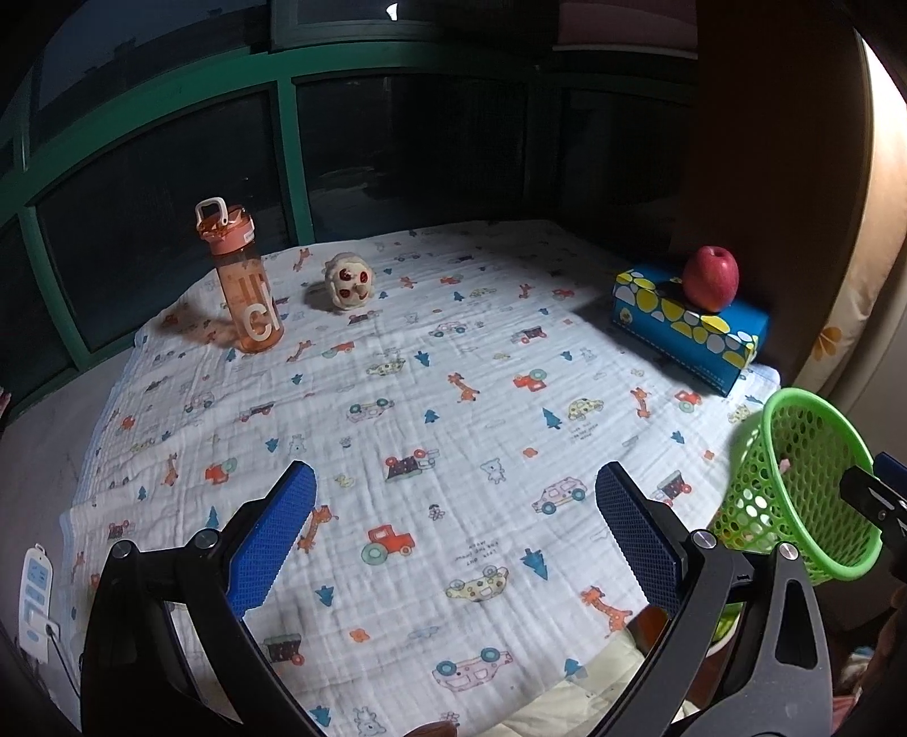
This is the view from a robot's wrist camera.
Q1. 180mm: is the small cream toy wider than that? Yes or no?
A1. No

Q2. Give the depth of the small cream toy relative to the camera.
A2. I'd estimate 499mm.

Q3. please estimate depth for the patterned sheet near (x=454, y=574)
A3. It's roughly 241mm from the lens.

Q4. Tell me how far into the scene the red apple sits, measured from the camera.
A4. Roughly 337mm.

